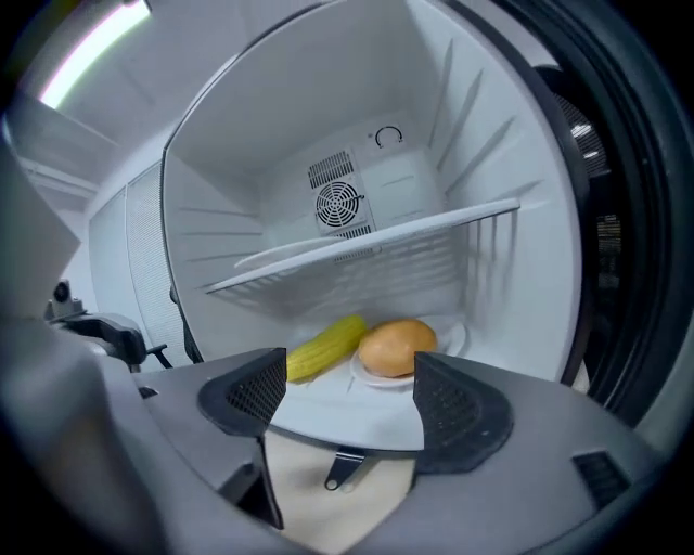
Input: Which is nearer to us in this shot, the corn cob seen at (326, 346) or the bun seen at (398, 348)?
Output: bun
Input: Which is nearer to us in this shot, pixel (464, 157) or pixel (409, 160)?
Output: pixel (464, 157)
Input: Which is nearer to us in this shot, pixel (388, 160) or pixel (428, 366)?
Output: pixel (428, 366)
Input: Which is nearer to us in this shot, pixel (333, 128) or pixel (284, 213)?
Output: pixel (333, 128)
